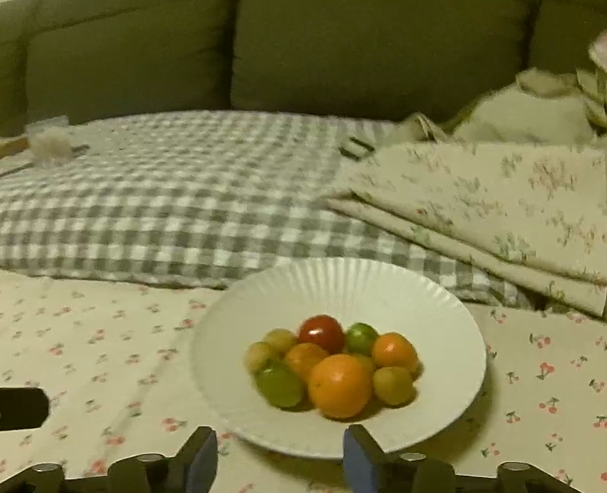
How far back from the lens is the surface at (285,7)?
a) 34 in
b) 72 in
c) 152 in
d) 16 in
Answer:
a)
nearer the camera? the surface at (101,238) or the surface at (429,114)
a) the surface at (101,238)
b) the surface at (429,114)
Answer:
a)
Next, the distance between the surface at (274,96) and the surface at (429,114).
a) 19 in
b) 31 in
c) 12 in
d) 51 in
Answer:
c)
